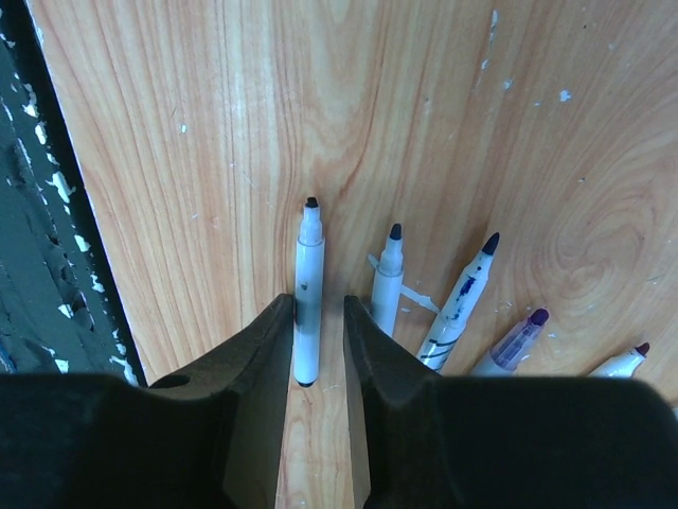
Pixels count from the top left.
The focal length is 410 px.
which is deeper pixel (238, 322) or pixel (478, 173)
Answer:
Pixel (238, 322).
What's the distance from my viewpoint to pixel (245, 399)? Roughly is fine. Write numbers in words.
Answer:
Eight centimetres.
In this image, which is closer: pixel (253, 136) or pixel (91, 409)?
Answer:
Pixel (91, 409).
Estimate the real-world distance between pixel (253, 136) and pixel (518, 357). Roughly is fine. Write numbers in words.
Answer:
Eleven centimetres.
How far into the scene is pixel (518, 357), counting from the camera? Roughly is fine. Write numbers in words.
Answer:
Fourteen centimetres.
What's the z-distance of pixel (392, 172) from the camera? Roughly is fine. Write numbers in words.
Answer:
Twelve centimetres.
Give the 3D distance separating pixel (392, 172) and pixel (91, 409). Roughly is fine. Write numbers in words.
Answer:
Ten centimetres.
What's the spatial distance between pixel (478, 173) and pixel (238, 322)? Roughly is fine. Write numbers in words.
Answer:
Eleven centimetres.
